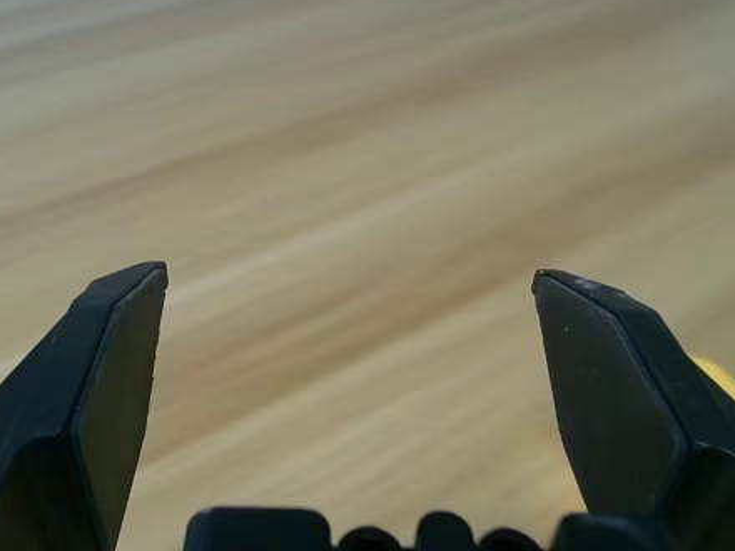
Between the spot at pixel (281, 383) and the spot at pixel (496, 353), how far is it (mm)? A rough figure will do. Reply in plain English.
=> I get 91 mm.
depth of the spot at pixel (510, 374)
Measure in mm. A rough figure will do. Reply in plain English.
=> Roughly 276 mm.
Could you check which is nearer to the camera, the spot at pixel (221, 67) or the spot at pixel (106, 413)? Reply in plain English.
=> The nearer one is the spot at pixel (106, 413).
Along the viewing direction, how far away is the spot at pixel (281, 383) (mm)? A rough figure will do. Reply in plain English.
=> The spot at pixel (281, 383) sits about 277 mm away.
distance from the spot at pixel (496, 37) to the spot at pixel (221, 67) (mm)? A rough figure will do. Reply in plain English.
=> approx 238 mm
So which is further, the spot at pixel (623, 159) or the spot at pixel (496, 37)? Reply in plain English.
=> The spot at pixel (496, 37) is further away.
